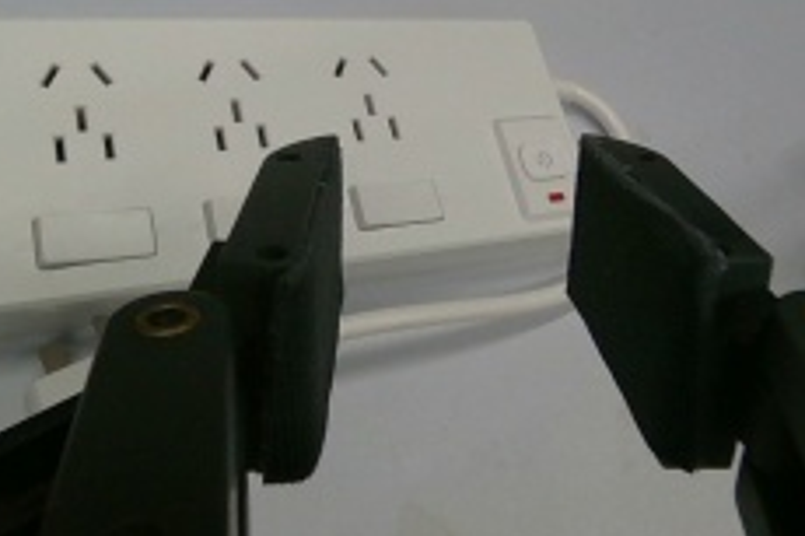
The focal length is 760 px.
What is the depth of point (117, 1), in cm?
25.7
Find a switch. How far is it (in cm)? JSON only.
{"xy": [110, 236], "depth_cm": 19.8}
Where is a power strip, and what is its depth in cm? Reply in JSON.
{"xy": [78, 131], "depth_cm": 20.7}
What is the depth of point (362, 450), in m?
0.226
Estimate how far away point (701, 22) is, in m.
0.368
